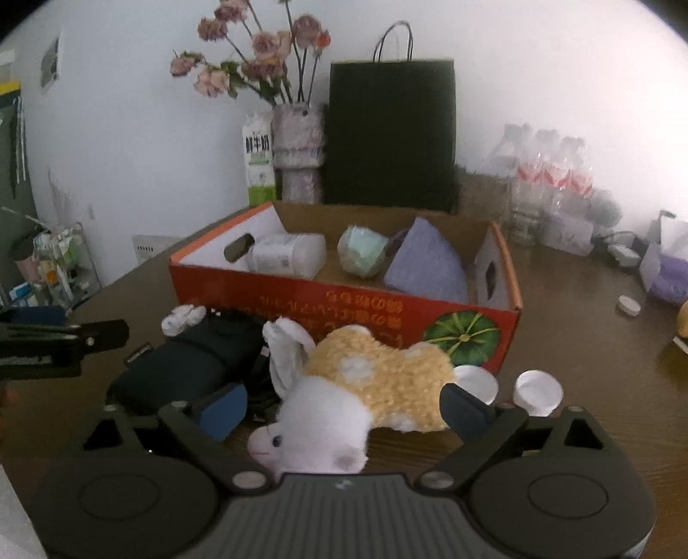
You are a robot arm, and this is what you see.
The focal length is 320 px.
* **farthest of the spot at pixel 489,448 and the spot at pixel 498,392:** The spot at pixel 498,392
* **the spot at pixel 310,110 depth (from camera):** 56.3cm
* **depth reading for the spot at pixel 475,210:** 56.1cm
* **3D distance between the spot at pixel 498,392 and the spot at pixel 310,51:** 75.0cm
